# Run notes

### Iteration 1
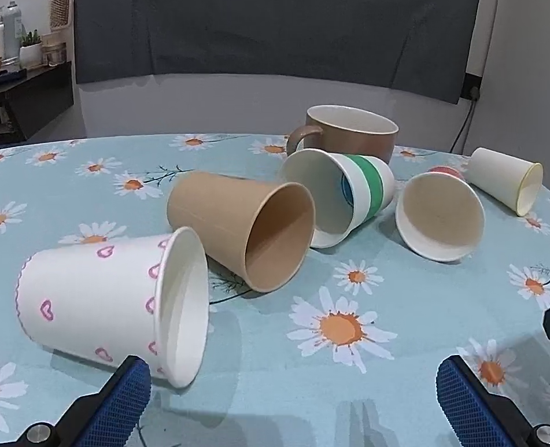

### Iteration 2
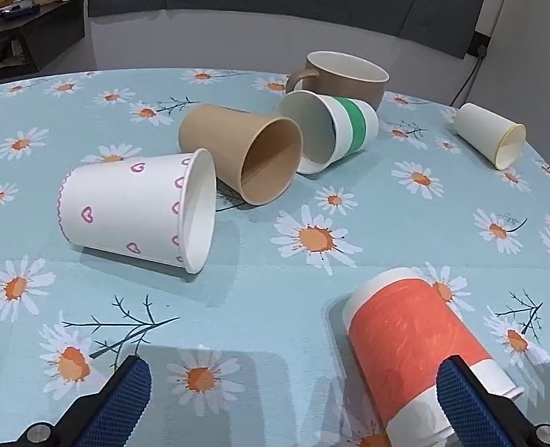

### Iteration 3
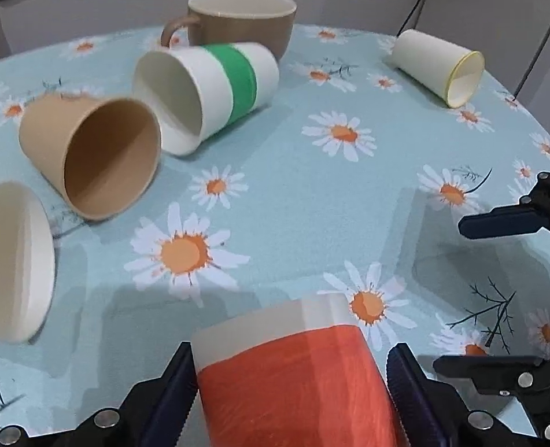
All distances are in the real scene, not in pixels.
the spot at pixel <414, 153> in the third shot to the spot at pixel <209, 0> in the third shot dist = 238 millimetres
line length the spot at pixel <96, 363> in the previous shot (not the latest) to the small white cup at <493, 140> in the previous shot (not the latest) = 483 millimetres
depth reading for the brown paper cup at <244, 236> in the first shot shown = 191 millimetres
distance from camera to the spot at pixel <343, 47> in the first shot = 897 millimetres
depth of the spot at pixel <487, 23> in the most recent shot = 681 millimetres
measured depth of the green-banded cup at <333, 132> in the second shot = 284 millimetres
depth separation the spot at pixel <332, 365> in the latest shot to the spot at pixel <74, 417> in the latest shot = 36 millimetres
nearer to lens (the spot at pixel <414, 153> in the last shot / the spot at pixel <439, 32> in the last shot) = the spot at pixel <414, 153> in the last shot
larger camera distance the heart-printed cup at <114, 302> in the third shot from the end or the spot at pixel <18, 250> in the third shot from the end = the spot at pixel <18, 250> in the third shot from the end
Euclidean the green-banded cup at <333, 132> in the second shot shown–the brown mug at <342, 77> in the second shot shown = 108 millimetres
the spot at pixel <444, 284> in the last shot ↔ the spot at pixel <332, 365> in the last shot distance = 141 millimetres
